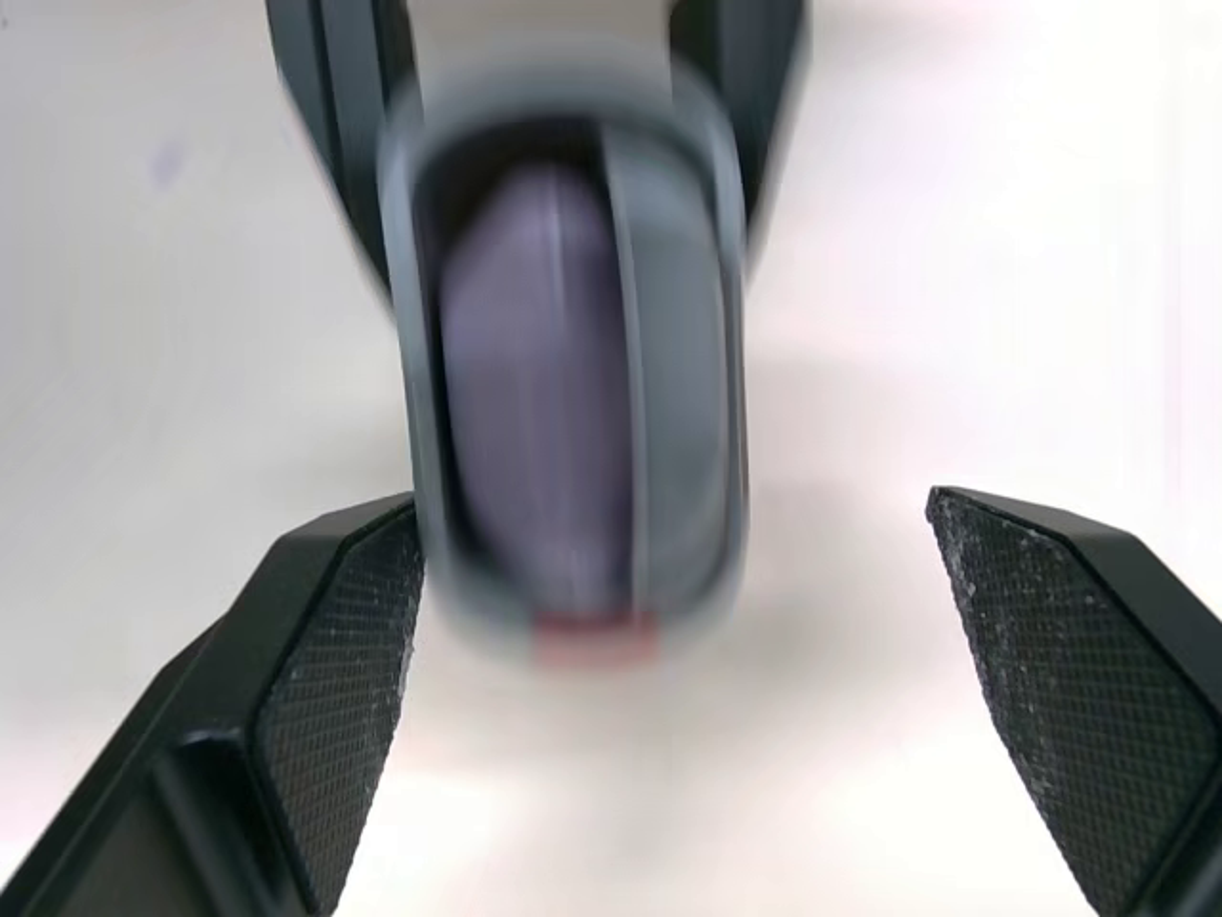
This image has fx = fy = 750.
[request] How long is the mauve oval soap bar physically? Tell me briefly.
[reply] I'd put the mauve oval soap bar at 4.7 cm.
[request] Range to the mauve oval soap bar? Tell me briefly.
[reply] 7.7 cm, roughly.
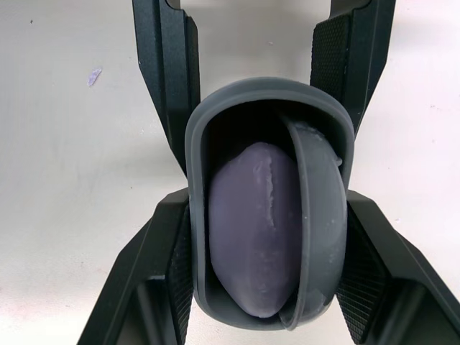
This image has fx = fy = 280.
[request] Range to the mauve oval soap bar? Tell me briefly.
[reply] 5.9 cm, roughly.
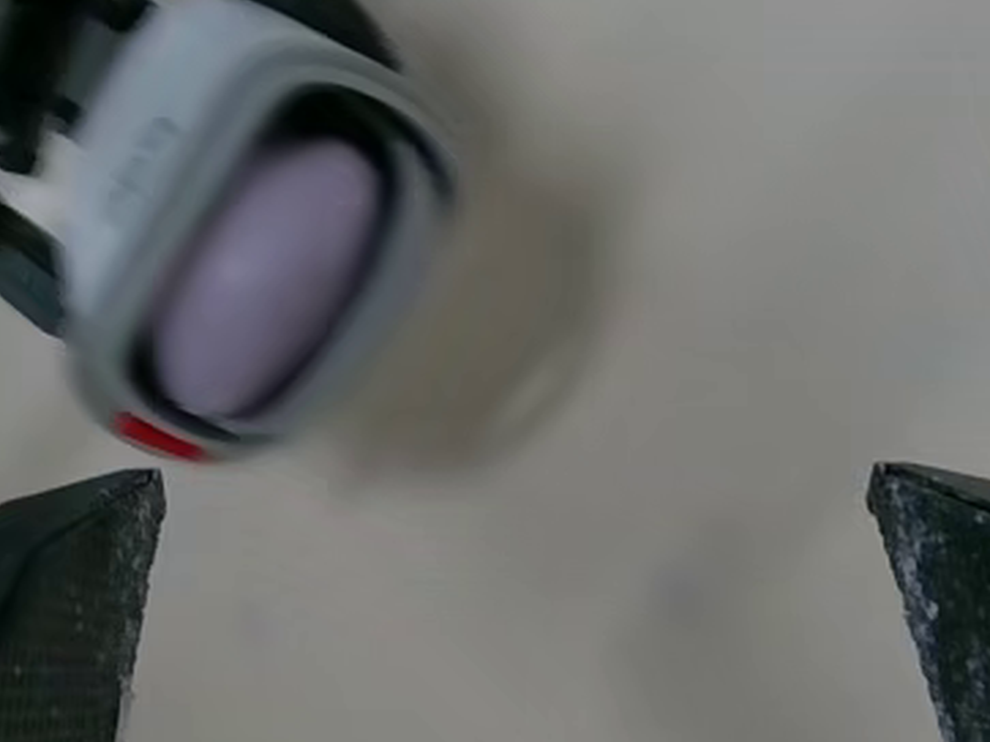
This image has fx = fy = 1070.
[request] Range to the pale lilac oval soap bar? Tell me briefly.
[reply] 16.4 cm, roughly.
